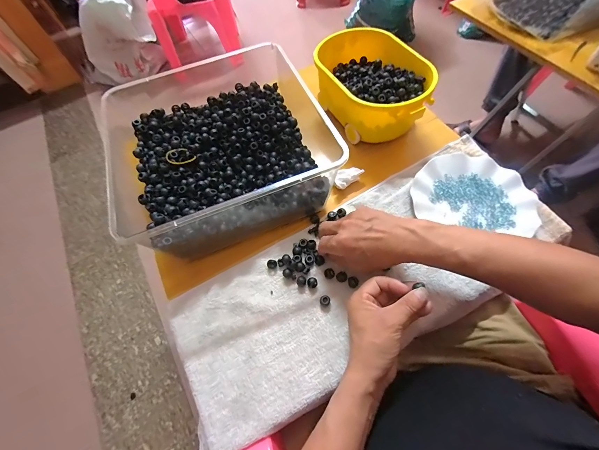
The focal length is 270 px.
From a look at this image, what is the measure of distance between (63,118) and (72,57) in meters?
0.50

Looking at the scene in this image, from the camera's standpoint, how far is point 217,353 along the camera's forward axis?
37.3 cm

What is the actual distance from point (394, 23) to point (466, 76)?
1.937 feet

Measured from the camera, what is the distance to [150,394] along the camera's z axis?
786 mm

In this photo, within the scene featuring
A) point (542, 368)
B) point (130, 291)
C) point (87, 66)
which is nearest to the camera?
point (542, 368)

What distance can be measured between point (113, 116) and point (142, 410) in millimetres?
1346

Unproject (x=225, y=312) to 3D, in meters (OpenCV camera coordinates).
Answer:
(-0.108, 0.127, 0.399)

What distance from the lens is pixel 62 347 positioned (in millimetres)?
1306

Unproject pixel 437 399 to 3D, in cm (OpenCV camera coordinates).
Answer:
(19.1, 24.1, 37.9)

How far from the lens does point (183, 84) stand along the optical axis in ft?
5.13

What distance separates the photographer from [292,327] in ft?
1.27

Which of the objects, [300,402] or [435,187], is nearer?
[300,402]

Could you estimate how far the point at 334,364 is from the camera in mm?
359

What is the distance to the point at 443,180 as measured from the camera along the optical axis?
0.46m

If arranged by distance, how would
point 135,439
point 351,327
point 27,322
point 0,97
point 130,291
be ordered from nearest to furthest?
point 351,327
point 135,439
point 130,291
point 27,322
point 0,97

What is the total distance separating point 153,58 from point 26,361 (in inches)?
62.15

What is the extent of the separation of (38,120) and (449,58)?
2.42 m

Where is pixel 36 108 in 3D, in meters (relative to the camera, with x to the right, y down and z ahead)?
(-1.463, -0.649, 1.523)

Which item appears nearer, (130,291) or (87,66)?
(130,291)

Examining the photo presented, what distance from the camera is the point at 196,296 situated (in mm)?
410

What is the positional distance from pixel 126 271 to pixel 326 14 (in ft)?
6.37

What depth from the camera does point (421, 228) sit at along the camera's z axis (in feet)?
1.12
